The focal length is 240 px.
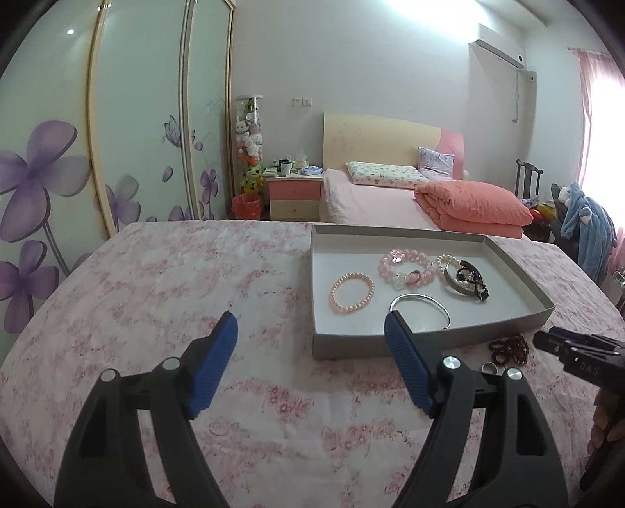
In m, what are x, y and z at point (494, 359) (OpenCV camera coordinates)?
(0.191, 0.109, 0.178)

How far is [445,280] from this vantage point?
0.964 feet

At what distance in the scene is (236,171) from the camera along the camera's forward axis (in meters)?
2.06

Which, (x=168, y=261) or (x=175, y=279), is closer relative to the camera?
(x=175, y=279)

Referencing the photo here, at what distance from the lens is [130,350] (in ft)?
0.58

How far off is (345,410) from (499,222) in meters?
1.43

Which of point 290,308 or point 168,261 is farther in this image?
point 168,261

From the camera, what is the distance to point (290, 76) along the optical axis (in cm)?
171.5

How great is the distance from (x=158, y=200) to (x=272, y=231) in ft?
3.32

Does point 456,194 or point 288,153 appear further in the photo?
point 288,153

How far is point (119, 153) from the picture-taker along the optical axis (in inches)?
27.00

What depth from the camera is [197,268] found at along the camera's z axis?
30.5cm

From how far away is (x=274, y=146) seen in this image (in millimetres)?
2055

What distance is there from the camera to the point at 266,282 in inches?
11.31

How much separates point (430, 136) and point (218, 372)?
2.50 m

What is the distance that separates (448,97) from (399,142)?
80.9 cm

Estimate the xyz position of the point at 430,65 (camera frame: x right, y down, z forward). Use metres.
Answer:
(1.173, -1.868, 1.588)
